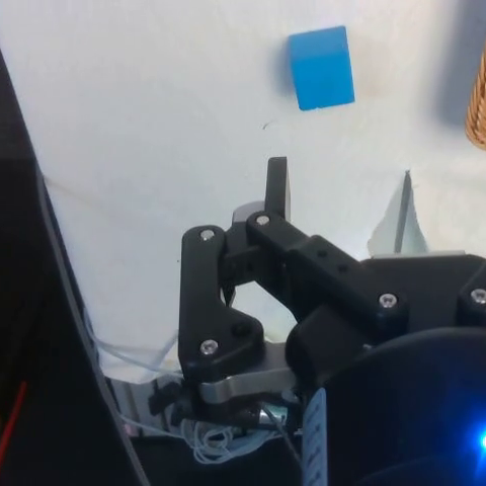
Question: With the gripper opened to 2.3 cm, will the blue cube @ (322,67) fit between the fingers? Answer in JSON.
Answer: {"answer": false}

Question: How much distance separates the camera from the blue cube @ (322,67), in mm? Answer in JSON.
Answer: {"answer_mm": 516}

